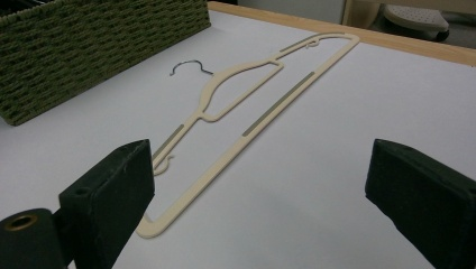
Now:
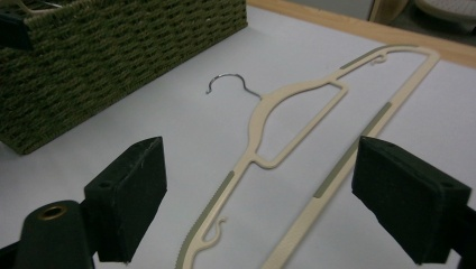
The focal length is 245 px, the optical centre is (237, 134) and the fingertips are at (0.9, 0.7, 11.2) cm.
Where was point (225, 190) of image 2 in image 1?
[175, 137]
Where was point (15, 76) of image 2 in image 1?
[8, 57]
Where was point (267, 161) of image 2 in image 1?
[211, 117]
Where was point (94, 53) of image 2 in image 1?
[75, 42]
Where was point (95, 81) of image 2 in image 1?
[76, 65]
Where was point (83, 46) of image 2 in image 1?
[65, 35]
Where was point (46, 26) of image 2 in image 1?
[34, 17]
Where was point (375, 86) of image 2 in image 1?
[305, 62]
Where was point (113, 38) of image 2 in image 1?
[91, 30]
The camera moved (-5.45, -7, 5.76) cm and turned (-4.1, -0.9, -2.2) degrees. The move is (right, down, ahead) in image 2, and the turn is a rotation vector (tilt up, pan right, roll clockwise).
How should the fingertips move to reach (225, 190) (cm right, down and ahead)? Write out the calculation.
Match in image 1: (175, 137)
Lens distortion: small
Without the rotation = (175, 137) rotated by (4.1, 0.9, 2.2) degrees = (179, 117)
Parallax in y = 117 − 190 = -73 px
Pixels from centre = 117 − 134 = -17 px
Depth = (focal length × move down − pixels from centre × move ahead) ÷ parallax = (245 × (-7) − (-17) × 5.76) ÷ (-73) = (-1715 − (-97.92)) ÷ (-73) = -1617.08 ÷ (-73) = 22.2 cm
Right of the camera = (x − centre x) × depth ÷ focal length = (225 − 237) × 22.2 ÷ 245 = -1.1 cm
Down from the camera = (y − centre y) × depth ÷ focal length = (190 − 134) × 22.2 ÷ 245 = 5.1 cm
From the fingertips = (right, down, depth) − fingertips = (-1.1, 5.1, 22.2) − (0.9, 0.7, 11.2) = (-2.0, 4.4, 11.0) cm
Between the fingers? no
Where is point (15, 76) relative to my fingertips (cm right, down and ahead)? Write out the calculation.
Match in image 1: (8, 57)
Lens distortion: small
Without the rotation = (8, 57) rotated by (4.1, 0.9, 2.2) degrees = (13, 30)
Parallax in y = 30 − 76 = -46 px
Pixels from centre = 30 − 134 = -104 px
Depth = (focal length × move down − pixels from centre × move ahead) ÷ parallax = (245 × (-7) − (-104) × 5.76) ÷ (-46) = (-1715 − (-599.04)) ÷ (-46) = -1115.96 ÷ (-46) = 24.3 cm
Right of the camera ≈ -22.3 cm
Down from the camera ≈ -5.8 cm
From the fingertips = (right, down, depth) − fingertips = (-22.3, -5.8, 24.3) − (0.9, 0.7, 11.2) = (-23.2, -6.5, 13.1) cm
Between the fingers? no
